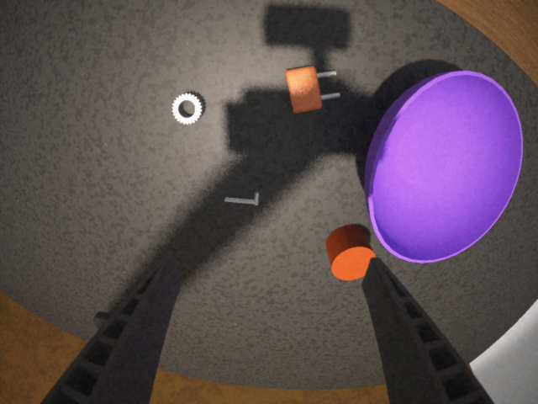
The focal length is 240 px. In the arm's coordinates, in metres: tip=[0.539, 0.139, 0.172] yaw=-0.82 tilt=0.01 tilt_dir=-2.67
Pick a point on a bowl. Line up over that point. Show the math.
Bowl: at (442, 166)
Going straight down, the gripper lands at: (273, 156)
Offset right in the image ≈ 0.184 m
Offset up in the image ≈ 0.001 m
Image right, in the arm's axes = (cos(yaw), sin(yaw)) = (cos(-0.82), sin(-0.82)) = (0.682, -0.731)
Image up, in the arm's axes = (-sin(yaw), cos(yaw)) = (0.731, 0.682)
Move = offset right × image right + offset up × image up = 0.184 × (0.682, -0.731) + 0.001 × (0.731, 0.682) = (0.126, -0.134) m
New position = tip + move = (0.539, 0.139) + (0.126, -0.134) = (0.665, 0.005) m
Length of the move = √(0.126² + (-0.134)²) = 0.184 m
Lined up before moving (within 0.02 m)? 0.184 ≥ 0.02, so no
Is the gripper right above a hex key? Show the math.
Hex key: at (245, 200)
Going straight down, the gripper lands at: (273, 156)
Offset right in the image ≈ -0.028 m
Offset up in the image ≈ -0.045 m
Image right, in the arm's axes = (cos(yaw), sin(yaw)) = (cos(-0.82), sin(-0.82)) = (0.682, -0.731)
Image up, in the arm's axes = (-sin(yaw), cos(yaw)) = (0.731, 0.682)
Move = offset right × image right + offset up × image up = -0.028 × (0.682, -0.731) + (-0.045) × (0.731, 0.682) = (-0.052, -0.010) m
New position = tip + move = (0.539, 0.139) + (-0.052, -0.010) = (0.487, 0.129) m
Length of the move = √((-0.052)² + (-0.010)²) = 0.053 m
Lined up (within 0.02 m)? 0.053 ≥ 0.02, so no
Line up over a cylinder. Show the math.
Cylinder: at (349, 252)
Going straight down, the gripper lands at: (273, 156)
Offset right in the image ≈ 0.076 m
Offset up in the image ≈ -0.084 m
Image right, in the arm's axes = (cos(yaw), sin(yaw)) = (cos(-0.82), sin(-0.82)) = (0.682, -0.731)
Image up, in the arm's axes = (-sin(yaw), cos(yaw)) = (0.731, 0.682)
Move = offset right × image right + offset up × image up = 0.076 × (0.682, -0.731) + (-0.084) × (0.731, 0.682) = (-0.010, -0.113) m
New position = tip + move = (0.539, 0.139) + (-0.010, -0.113) = (0.529, 0.026) m
Length of the move = √((-0.010)² + (-0.113)²) = 0.113 m
Lined up before moving (within 0.02 m)? 0.113 ≥ 0.02, so no
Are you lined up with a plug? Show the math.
Plug: at (307, 88)
Going straight down, the gripper lands at: (273, 156)
Offset right in the image ≈ 0.026 m
Offset up in the image ≈ 0.065 m
Image right, in the arm's axes = (cos(yaw), sin(yaw)) = (cos(-0.82), sin(-0.82)) = (0.682, -0.731)
Image up, in the arm's axes = (-sin(yaw), cos(yaw)) = (0.731, 0.682)
Move = offset right × image right + offset up × image up = 0.026 × (0.682, -0.731) + 0.065 × (0.731, 0.682) = (0.065, 0.025) m
New position = tip + move = (0.539, 0.139) + (0.065, 0.025) = (0.604, 0.164) m
Length of the move = √(0.065² + 0.025²) = 0.070 m
Lined up (within 0.02 m)? 0.070 ≥ 0.02, so no
